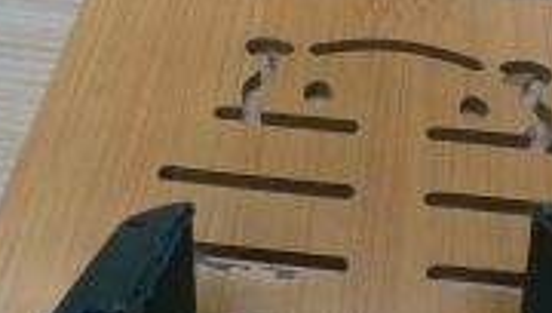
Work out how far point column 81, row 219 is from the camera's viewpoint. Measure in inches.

Maybe 4.9in.

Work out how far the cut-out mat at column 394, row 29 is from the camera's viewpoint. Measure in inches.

Maybe 5.9in.

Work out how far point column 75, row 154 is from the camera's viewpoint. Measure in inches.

Maybe 5.2in.

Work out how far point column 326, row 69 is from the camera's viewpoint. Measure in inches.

Maybe 5.6in.

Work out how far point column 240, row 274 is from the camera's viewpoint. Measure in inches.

Maybe 4.6in.

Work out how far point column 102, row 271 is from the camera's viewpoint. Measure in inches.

Maybe 3.0in.

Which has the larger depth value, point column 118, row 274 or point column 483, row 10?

Point column 483, row 10 sits farther back.

